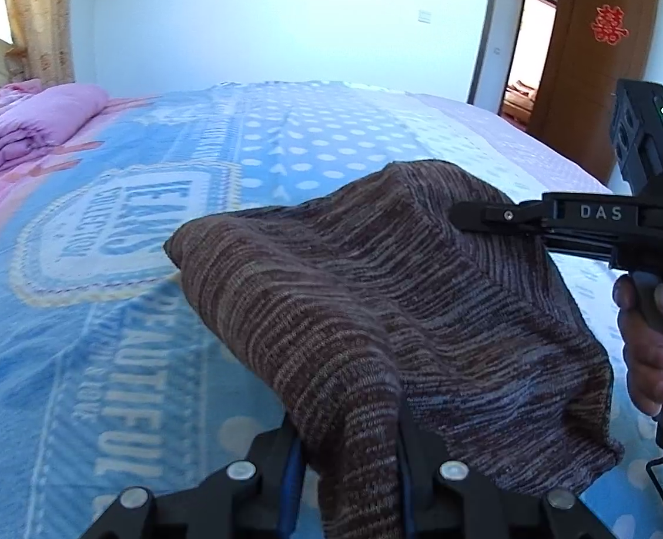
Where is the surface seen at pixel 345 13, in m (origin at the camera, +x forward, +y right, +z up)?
(1.783, 0.063, 1.571)

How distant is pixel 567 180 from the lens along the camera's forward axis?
71.9cm

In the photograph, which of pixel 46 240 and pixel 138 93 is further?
pixel 138 93

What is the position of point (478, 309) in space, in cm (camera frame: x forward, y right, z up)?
(16.0, 7.0, -1.8)

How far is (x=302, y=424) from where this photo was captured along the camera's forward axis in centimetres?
9.3

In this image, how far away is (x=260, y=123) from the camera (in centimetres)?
73.0

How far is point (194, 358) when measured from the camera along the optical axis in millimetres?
243

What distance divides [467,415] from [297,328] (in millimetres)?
76

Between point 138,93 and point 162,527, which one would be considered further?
point 138,93

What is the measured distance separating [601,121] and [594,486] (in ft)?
8.78

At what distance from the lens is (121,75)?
1709mm

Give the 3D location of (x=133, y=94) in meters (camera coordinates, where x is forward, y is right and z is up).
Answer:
(1.801, -1.225, 1.123)

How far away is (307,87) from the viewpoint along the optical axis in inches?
46.15

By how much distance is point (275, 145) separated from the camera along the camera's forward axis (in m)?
0.62

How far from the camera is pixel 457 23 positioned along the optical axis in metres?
1.88

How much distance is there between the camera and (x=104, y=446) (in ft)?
0.58

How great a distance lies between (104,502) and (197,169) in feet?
1.52

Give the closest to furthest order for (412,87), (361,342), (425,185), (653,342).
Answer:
1. (361,342)
2. (653,342)
3. (425,185)
4. (412,87)

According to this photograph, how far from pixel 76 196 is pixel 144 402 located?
1.351 feet

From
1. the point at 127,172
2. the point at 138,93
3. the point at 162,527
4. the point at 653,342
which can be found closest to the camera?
the point at 162,527

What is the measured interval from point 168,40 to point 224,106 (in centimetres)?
140.5

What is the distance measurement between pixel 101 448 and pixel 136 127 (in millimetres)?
787
